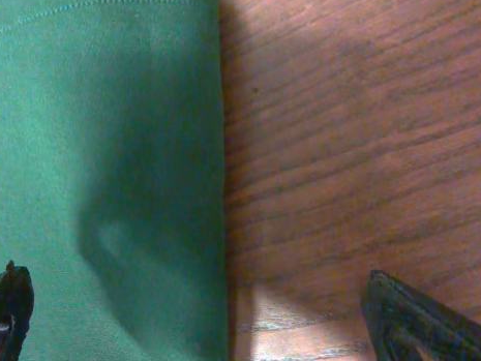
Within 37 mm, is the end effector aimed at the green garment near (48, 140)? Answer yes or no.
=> no
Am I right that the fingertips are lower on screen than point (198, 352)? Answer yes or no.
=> No.
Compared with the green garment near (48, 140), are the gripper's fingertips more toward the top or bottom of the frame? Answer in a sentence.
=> The gripper's fingertips are closer to the bottom edge than the green garment near (48, 140).
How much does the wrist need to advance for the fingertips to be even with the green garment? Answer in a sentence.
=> I'd say 57 mm.
